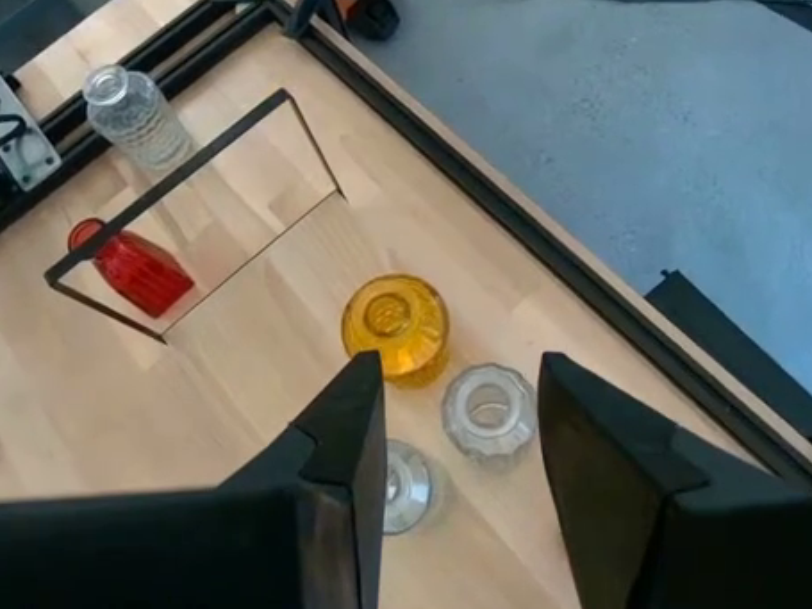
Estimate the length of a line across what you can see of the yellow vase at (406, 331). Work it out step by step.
Actual span ≈ 7.2 cm
Opposite edges: (354, 296), (446, 358)
Span in pixels = √((446 − 354)² + (358 − 296)²) = 111 px
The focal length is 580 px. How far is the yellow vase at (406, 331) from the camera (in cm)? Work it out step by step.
Distance from the camera = focal length × actual span ÷ span in pixels = 580 × 7.2 ÷ 111 = 37.6 cm
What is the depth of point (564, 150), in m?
1.487
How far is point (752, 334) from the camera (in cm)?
125.8
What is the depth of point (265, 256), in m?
0.507
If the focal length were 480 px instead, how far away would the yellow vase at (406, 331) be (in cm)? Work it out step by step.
Distance from the camera = focal length × actual span ÷ span in pixels = 480 × 7.2 ÷ 111 = 31.1 cm
